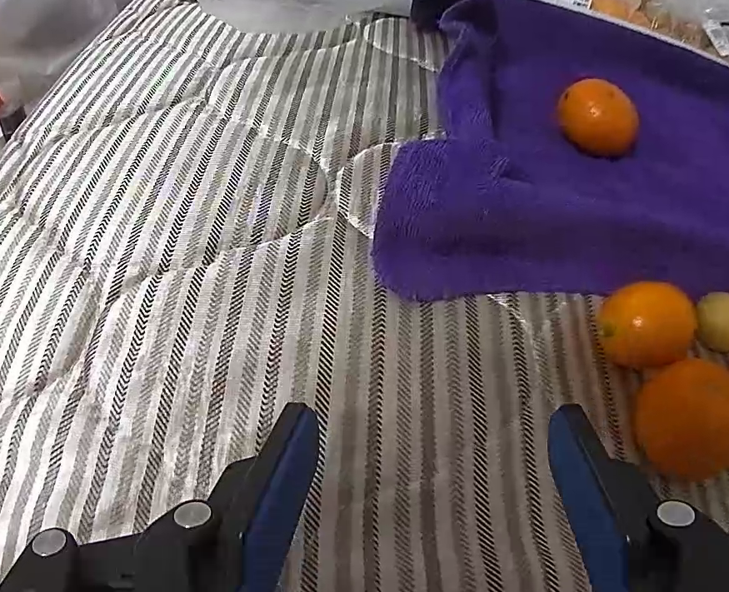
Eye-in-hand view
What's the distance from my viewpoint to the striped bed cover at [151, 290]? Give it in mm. 166 millimetres
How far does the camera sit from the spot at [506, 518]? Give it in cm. 13 centimetres
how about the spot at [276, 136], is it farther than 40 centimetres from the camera no
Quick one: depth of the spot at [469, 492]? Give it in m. 0.14 metres
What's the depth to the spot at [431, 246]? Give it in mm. 164 millimetres
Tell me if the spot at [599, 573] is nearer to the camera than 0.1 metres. yes
